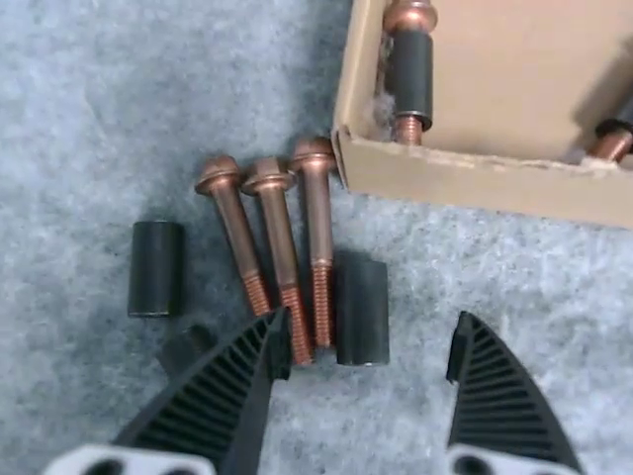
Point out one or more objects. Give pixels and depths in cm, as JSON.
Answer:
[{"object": "cardboard box", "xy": [475, 178], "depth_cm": 13.6}]

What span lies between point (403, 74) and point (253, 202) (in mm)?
75

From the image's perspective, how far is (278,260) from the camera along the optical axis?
0.164 m

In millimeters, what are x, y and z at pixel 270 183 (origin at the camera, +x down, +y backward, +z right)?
(-21, -168, -22)

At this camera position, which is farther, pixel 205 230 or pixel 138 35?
pixel 138 35

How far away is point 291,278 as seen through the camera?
0.533 ft

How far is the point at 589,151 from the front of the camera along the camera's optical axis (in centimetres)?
16.7

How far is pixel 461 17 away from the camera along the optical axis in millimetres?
191

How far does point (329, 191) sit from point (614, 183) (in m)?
0.095

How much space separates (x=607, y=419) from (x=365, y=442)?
8.0 cm

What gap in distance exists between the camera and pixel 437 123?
0.179m

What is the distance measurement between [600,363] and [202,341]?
5.38 inches

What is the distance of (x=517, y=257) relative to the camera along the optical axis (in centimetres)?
16.4

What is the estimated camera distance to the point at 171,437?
8.0 centimetres

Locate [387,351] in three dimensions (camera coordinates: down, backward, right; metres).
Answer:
(0.039, -0.151, 0.020)

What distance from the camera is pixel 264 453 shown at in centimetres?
15.5

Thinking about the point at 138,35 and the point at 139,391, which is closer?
the point at 139,391

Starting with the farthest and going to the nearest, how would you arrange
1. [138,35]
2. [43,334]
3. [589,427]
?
[138,35], [43,334], [589,427]
